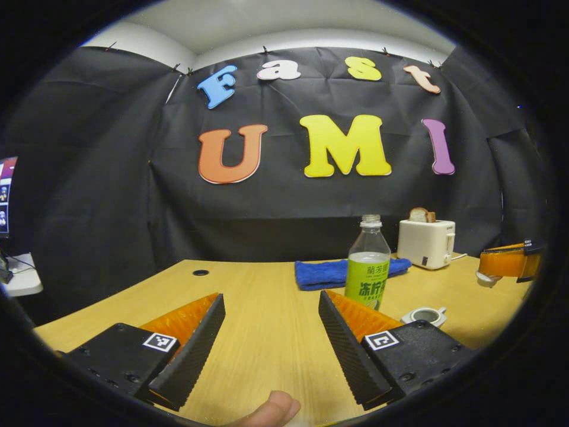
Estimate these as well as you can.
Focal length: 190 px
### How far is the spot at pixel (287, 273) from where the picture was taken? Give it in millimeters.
499 millimeters.

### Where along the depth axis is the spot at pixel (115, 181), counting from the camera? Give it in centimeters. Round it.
46 centimeters.

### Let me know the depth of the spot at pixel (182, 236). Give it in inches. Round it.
25 inches.

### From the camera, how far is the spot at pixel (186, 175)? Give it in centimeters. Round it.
63 centimeters.

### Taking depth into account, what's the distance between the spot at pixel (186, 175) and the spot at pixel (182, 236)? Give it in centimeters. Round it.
27 centimeters.

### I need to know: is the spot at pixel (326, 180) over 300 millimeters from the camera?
Yes.

